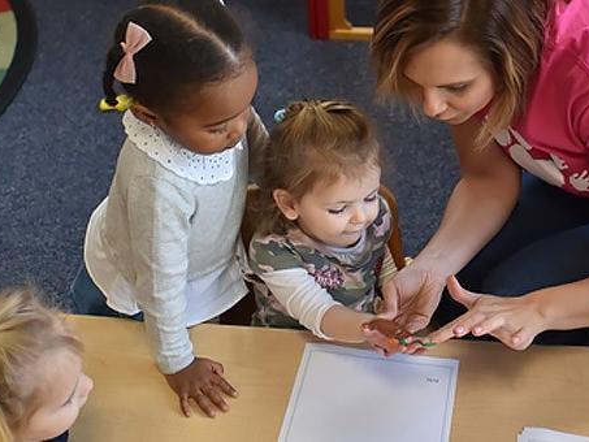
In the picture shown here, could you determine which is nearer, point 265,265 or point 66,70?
point 265,265

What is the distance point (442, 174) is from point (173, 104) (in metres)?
1.12

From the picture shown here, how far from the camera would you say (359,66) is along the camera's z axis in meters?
2.42

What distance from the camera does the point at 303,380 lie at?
3.54 ft

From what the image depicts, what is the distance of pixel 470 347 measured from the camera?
1099 mm

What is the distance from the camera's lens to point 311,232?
3.89 feet

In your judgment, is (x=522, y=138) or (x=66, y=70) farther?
(x=66, y=70)

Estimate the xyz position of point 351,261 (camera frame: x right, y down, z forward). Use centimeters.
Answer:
(7, 5, 123)

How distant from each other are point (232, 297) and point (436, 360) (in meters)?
0.30

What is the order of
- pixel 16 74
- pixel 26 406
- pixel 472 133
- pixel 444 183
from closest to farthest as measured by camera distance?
pixel 26 406 < pixel 472 133 < pixel 444 183 < pixel 16 74

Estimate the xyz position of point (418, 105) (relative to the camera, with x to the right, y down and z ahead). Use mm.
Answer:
(142, -132, 1164)

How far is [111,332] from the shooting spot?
1.16 meters

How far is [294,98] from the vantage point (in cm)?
233

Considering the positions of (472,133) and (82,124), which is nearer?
(472,133)

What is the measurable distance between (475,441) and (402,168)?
1153 millimetres

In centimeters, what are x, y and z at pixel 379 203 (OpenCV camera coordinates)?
(10, -2, 123)

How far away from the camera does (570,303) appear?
111 cm

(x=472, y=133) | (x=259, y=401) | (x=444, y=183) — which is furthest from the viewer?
(x=444, y=183)

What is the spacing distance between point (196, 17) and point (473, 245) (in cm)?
51

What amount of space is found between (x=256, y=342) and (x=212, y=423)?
0.39 ft

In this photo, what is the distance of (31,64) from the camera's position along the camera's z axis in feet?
8.32

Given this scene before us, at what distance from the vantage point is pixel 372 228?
4.08ft

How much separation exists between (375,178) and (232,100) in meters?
0.20
